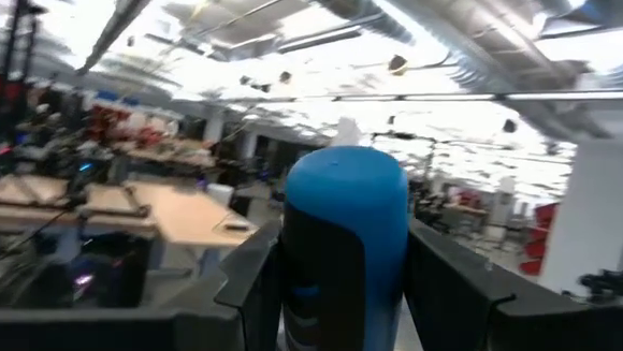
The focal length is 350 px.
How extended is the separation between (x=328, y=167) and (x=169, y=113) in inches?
221.84

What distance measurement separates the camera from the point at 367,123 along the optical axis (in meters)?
5.117

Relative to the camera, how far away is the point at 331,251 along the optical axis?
84 mm

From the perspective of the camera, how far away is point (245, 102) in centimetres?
537.6

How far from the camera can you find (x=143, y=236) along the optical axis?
8.175 ft

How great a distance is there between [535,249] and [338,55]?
11.933 ft

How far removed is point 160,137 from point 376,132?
2994mm

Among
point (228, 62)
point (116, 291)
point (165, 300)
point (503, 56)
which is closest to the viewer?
point (165, 300)

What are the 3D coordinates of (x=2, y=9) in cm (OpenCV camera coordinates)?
(-340.4, -183.4, 374.8)

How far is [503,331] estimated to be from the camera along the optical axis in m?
0.065

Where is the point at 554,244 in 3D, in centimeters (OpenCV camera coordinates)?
(297.1, 84.1, 430.7)

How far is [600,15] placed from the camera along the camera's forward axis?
7.605 feet

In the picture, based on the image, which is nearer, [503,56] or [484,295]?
[484,295]

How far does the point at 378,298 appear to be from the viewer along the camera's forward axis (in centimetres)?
8.8

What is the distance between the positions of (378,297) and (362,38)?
13.368ft

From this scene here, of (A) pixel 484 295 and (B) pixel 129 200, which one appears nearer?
(A) pixel 484 295

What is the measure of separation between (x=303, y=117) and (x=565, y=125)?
11.452 ft

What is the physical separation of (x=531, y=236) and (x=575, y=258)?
0.535 metres

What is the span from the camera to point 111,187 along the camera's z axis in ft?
8.297

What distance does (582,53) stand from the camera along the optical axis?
262.1 cm

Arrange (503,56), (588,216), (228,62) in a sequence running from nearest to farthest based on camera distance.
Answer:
(503,56), (588,216), (228,62)

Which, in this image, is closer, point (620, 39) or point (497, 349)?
point (497, 349)

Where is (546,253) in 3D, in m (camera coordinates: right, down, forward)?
(2.901, 0.970, 4.356)
